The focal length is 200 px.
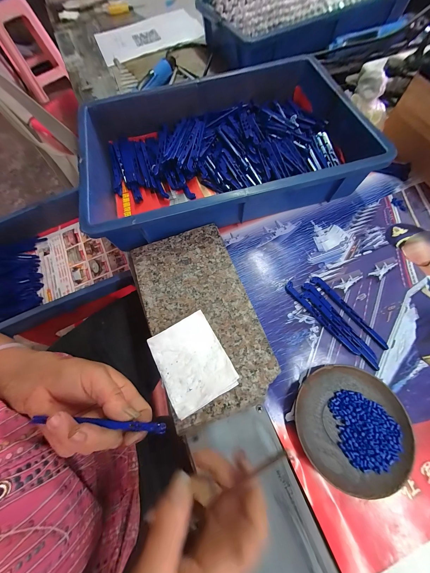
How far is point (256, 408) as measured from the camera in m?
0.232

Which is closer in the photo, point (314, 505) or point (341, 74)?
point (314, 505)

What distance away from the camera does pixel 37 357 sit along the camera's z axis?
226 mm

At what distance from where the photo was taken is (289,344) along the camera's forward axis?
0.261 m

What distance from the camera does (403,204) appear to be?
328 millimetres

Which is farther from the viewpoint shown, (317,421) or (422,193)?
(422,193)

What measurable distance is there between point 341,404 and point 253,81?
54.3 cm

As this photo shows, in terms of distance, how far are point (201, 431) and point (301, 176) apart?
0.335 metres

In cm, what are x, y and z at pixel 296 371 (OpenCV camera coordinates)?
(10.1, 10.5, 24.9)

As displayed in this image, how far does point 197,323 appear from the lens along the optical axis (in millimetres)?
246

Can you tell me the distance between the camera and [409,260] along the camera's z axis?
0.970 ft

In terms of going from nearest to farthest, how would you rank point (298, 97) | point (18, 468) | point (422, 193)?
point (18, 468), point (422, 193), point (298, 97)

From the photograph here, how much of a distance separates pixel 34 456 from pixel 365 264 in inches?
17.93

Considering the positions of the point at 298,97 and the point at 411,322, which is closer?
the point at 411,322

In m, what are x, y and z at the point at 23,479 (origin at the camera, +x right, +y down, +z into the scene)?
(-0.175, 0.176, 0.184)

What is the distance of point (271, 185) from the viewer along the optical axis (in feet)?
0.859

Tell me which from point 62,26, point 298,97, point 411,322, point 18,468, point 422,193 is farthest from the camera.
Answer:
point 62,26

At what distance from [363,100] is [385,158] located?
0.154m

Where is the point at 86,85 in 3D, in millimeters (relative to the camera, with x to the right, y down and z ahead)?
(-336, -526, 526)

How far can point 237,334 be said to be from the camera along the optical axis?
24.7cm

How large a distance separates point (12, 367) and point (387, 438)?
40.6 centimetres

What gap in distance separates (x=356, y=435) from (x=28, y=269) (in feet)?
2.378

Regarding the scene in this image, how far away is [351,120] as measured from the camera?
1.047ft
